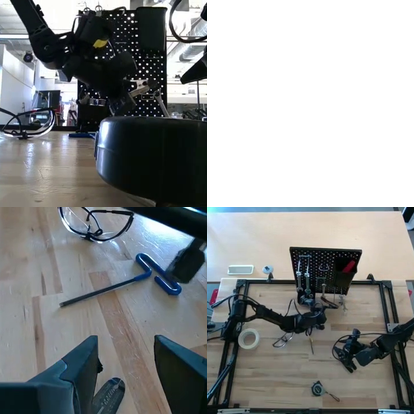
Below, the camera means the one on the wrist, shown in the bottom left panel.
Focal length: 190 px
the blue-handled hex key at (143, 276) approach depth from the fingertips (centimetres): 20.3
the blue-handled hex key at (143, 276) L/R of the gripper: right
